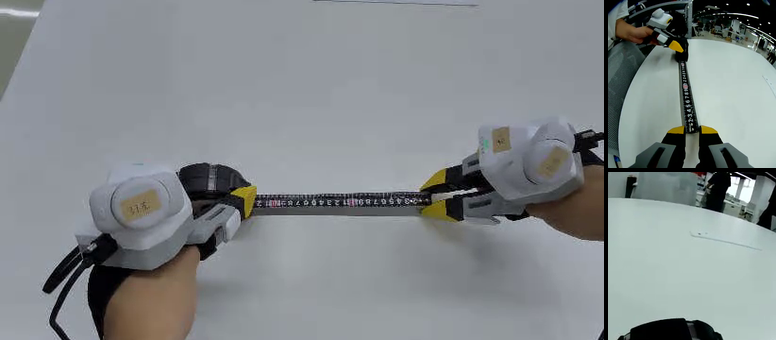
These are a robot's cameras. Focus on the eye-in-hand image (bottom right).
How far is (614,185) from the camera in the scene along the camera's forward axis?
370.4 centimetres

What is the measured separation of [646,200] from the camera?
93.7cm

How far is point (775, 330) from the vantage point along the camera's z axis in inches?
8.46

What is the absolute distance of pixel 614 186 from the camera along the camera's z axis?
3.70 meters

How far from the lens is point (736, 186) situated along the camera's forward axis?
19.685 feet

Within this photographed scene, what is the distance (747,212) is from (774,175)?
2.16m

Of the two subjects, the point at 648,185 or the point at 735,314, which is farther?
the point at 648,185

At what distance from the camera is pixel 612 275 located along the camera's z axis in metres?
0.23

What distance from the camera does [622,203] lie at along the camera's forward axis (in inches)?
29.48

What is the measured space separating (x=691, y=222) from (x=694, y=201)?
0.55 m

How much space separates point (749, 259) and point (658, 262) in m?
0.30

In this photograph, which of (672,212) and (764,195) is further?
(764,195)

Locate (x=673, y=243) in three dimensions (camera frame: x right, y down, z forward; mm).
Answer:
(-48, -34, 401)

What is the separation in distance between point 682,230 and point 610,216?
0.28 m

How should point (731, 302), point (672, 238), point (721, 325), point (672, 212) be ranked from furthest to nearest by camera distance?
point (672, 212) > point (672, 238) > point (731, 302) > point (721, 325)

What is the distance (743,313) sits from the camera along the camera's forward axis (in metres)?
0.23

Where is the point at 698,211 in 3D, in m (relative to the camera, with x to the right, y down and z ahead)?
(0.042, -0.279, 0.928)

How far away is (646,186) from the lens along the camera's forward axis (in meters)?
0.98

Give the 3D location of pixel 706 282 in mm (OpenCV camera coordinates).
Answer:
(28, 49, 285)

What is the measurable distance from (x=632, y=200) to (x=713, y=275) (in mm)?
805

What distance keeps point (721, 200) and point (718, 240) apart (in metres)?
2.32

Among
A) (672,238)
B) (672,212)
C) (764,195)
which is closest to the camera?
(672,238)
